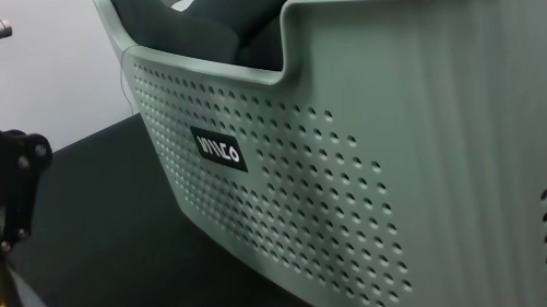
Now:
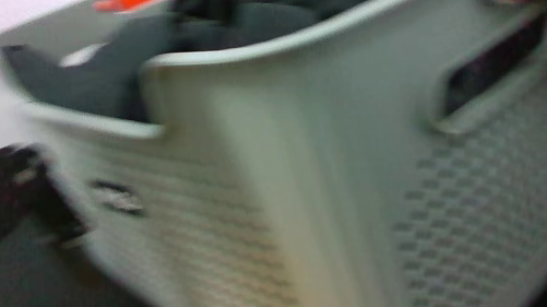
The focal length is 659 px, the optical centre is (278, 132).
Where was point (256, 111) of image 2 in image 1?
[399, 57]
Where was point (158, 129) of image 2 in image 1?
[276, 75]
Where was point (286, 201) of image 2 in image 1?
[420, 158]
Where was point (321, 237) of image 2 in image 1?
[456, 200]
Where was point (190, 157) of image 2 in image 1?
[312, 107]
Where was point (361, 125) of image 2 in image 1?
[518, 77]
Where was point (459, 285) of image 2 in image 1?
out of view
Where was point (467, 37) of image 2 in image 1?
out of view
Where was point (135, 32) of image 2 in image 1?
out of view
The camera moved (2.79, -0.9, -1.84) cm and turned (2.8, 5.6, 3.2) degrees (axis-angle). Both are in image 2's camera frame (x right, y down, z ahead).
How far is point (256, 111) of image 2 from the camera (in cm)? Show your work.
Match in image 1: (399, 57)
Lens distortion: small
Corrected for the turn = (399, 57) rotated by (-2.8, -5.6, -3.2) degrees = (330, 85)
Disparity in x = 330 − 256 = 74 px
Pixels from centre = 330 − 278 = 52 px
Depth = (focal length × move right − pixels from centre × move ahead) / disparity = (659 × 2.79 − 52 × (-1.84)) / 74 = (1838.61 − (-95.68)) / 74 = 1934.29 / 74 = 26.1 cm
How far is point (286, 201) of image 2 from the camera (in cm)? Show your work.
Match in image 1: (420, 158)
Lens distortion: small
Corrected for the turn = (420, 158) rotated by (-2.8, -5.6, -3.2) degrees = (356, 184)
Disparity in x = 356 − 286 = 70 px
Pixels from centre = 356 − 278 = 78 px
Depth = (focal length × move right − pixels from centre × move ahead) / disparity = (659 × 2.79 − 78 × (-1.84)) / 70 = (1838.61 − (-143.52)) / 70 = 1982.13 / 70 = 28.3 cm
